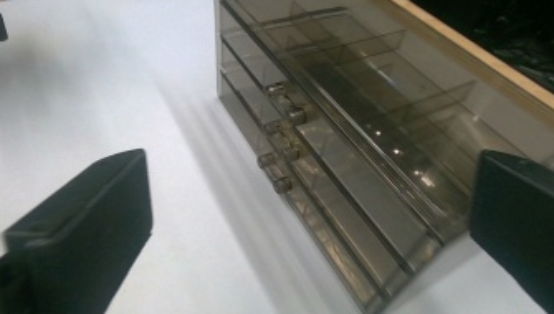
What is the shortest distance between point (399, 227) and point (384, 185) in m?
0.021

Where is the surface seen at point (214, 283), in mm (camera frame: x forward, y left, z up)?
(231, 40, -80)

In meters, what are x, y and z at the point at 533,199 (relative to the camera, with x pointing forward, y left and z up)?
(0.074, -0.052, -0.009)

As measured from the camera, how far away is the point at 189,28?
0.425 meters

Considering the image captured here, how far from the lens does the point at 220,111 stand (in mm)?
336

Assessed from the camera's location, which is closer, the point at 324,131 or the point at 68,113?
the point at 324,131

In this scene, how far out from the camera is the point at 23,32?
385 mm

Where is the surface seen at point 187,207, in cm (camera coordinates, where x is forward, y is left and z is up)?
(26.5, 6.6, -3.7)

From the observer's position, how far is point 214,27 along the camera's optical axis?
0.435 m

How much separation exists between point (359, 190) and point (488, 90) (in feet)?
0.431

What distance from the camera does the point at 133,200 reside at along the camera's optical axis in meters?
0.081

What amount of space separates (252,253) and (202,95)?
17.3 cm

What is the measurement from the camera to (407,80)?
296 millimetres

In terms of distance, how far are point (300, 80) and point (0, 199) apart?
22.8 centimetres

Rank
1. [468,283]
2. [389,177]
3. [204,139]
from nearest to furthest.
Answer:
[389,177], [468,283], [204,139]

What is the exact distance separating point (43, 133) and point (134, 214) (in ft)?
0.892

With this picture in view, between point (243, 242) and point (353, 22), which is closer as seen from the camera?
point (243, 242)

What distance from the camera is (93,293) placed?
0.067 meters

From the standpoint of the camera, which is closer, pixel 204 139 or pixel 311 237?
pixel 311 237

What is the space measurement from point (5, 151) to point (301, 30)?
265 mm

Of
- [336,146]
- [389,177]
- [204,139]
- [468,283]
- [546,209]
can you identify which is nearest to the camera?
[546,209]

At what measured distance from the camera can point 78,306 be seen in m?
0.062

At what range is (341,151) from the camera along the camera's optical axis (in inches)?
7.54
